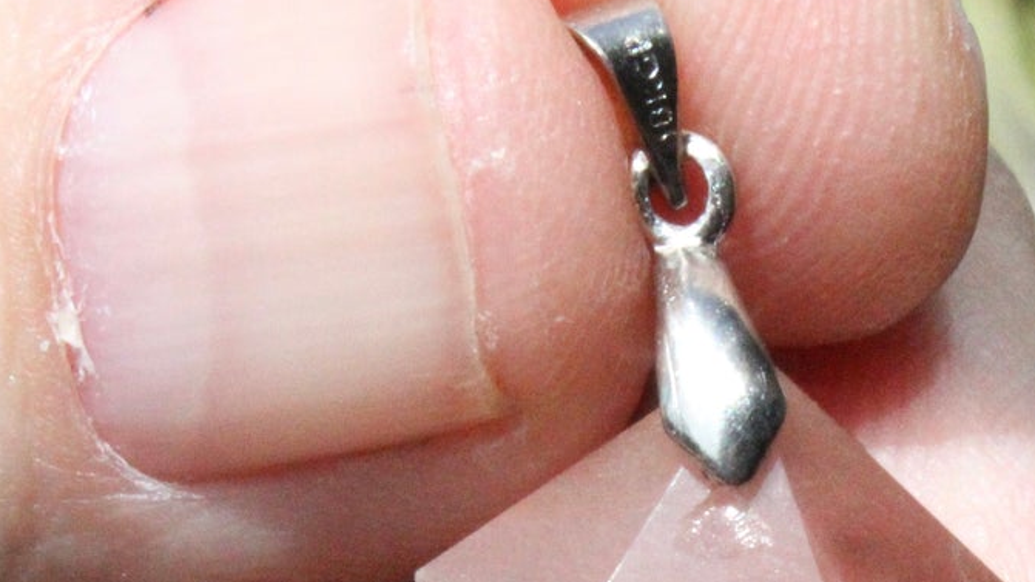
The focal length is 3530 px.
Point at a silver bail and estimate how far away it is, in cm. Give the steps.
Pixel: (685, 257)
Endpoints: (623, 2), (744, 485)
Apparent span = √((744 - 623)² + (485 - 2)²) = 498 px
Physical span ≈ 1.4 cm
Distance = focal length · physical span / apparent span = 3530 · 1.4 / 498 = 9.9 cm
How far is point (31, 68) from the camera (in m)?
0.09
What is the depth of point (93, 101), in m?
0.09
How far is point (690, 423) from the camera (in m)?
0.10
